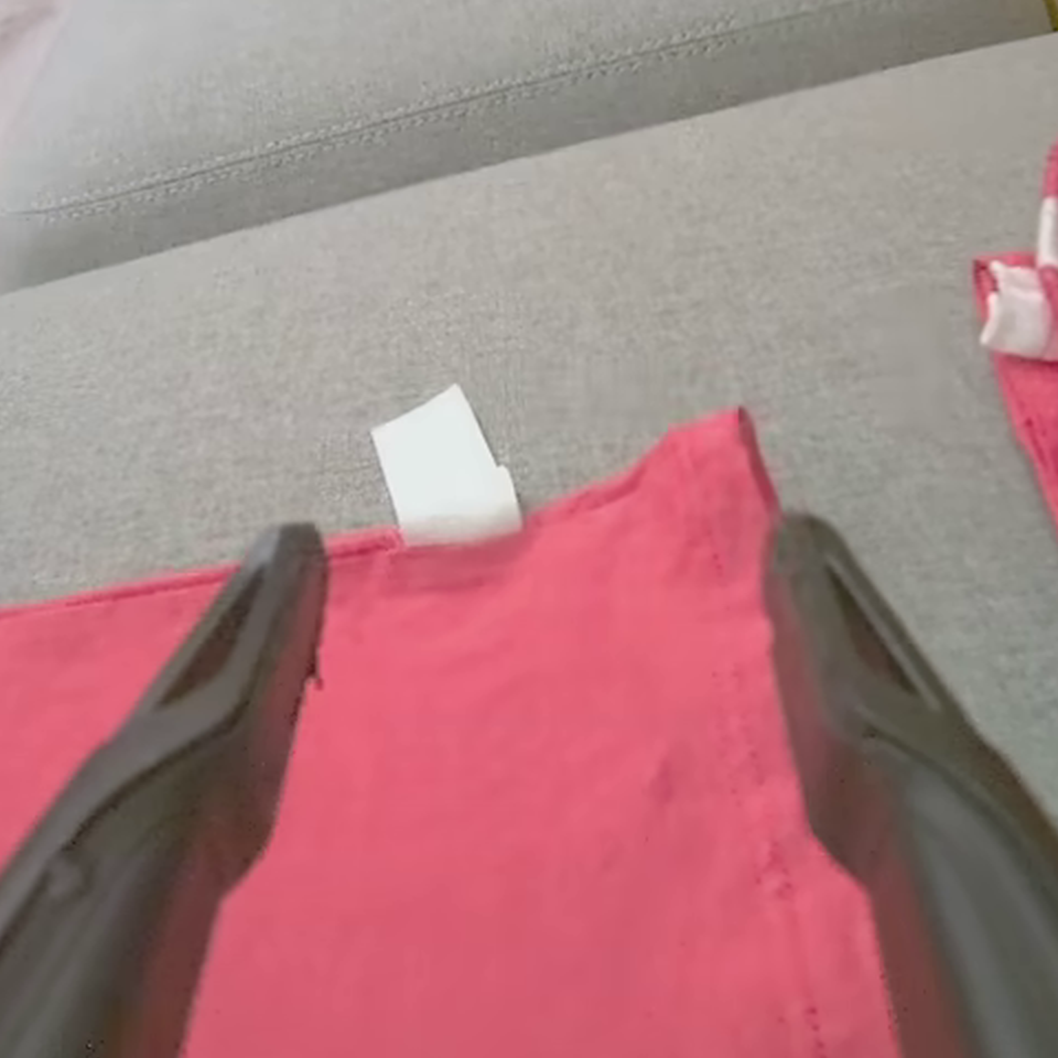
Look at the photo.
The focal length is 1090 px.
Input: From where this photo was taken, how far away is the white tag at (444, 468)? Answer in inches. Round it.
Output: Roughly 10 inches.
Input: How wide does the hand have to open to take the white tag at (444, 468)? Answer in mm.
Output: 26 millimetres or so.
